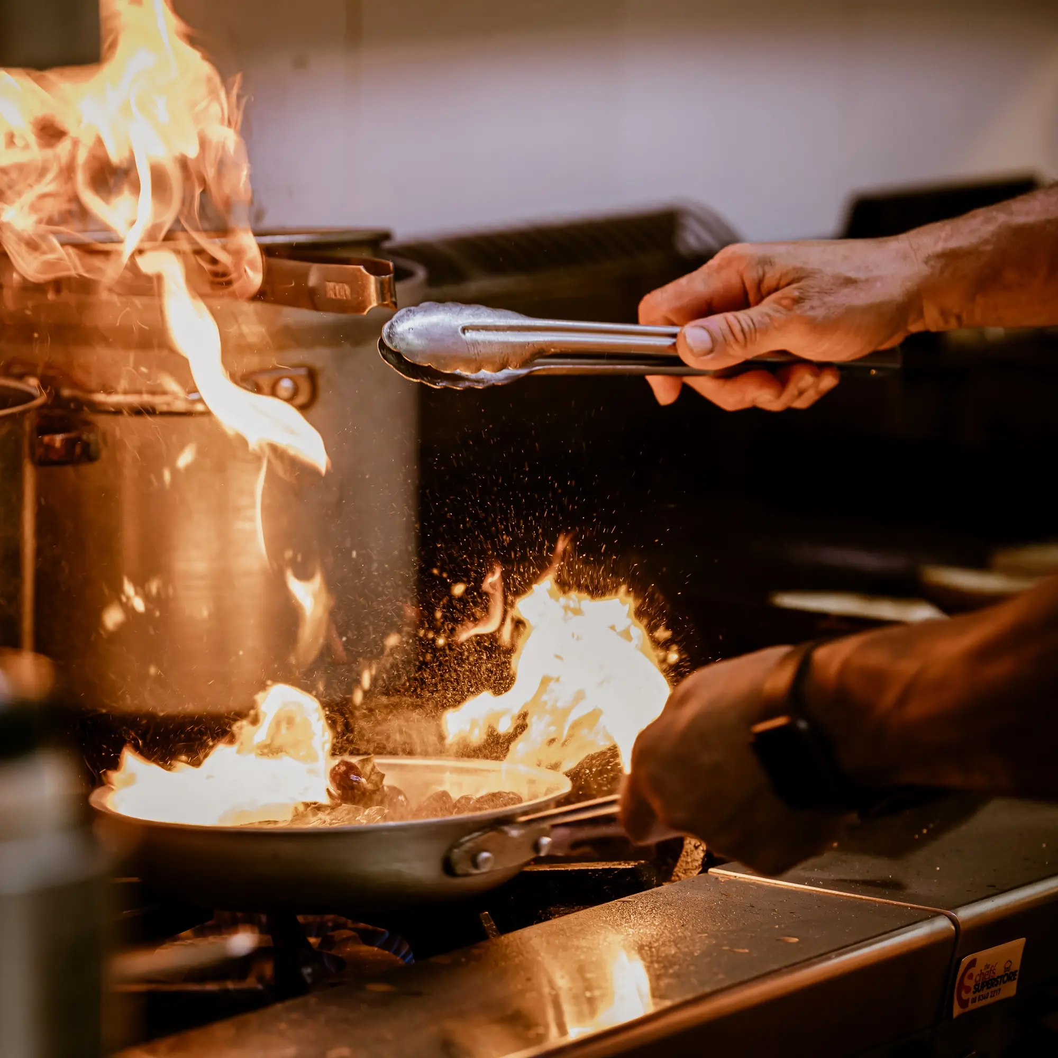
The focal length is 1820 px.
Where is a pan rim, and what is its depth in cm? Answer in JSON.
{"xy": [392, 825], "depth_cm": 100.0}
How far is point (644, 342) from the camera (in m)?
1.35
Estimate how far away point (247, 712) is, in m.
1.40
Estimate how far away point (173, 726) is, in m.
1.39
